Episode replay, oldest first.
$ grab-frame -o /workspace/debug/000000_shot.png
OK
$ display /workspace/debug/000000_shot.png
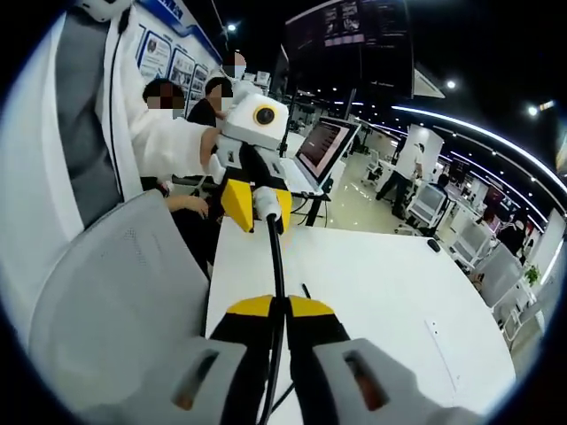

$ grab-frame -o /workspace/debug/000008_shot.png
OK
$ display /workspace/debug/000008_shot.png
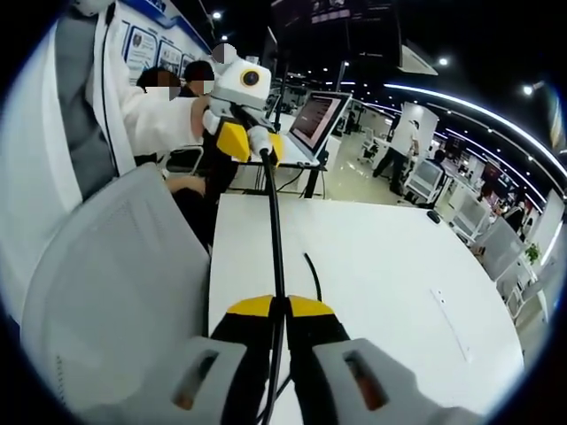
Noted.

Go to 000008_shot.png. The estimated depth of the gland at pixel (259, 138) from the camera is 16.1 cm.
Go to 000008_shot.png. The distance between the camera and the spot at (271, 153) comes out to 17.1 cm.
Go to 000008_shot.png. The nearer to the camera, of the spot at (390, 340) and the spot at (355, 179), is the spot at (390, 340).
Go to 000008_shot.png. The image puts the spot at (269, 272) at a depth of 38.1 cm.
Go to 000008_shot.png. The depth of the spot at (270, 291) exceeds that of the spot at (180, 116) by 9.5 cm.
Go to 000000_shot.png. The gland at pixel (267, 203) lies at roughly 15.4 cm from the camera.
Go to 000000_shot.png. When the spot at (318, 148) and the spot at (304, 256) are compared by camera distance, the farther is the spot at (318, 148).
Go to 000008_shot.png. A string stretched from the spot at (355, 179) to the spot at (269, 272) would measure 329.8 cm.
